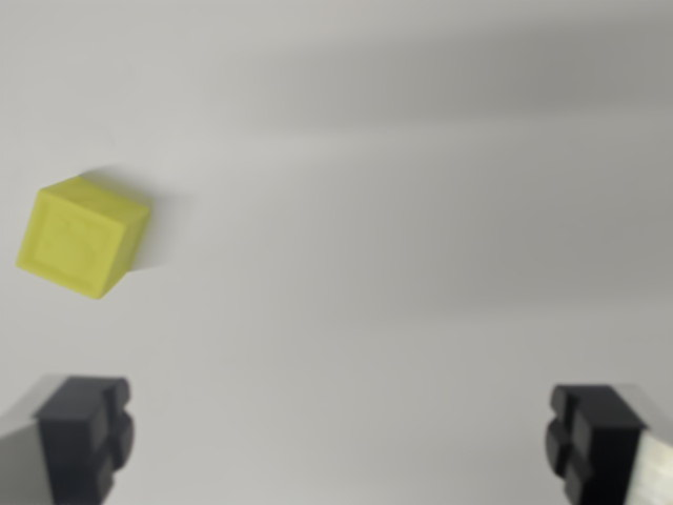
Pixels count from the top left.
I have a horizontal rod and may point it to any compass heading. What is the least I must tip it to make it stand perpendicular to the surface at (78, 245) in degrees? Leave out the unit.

85

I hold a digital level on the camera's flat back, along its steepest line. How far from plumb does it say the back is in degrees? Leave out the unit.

74

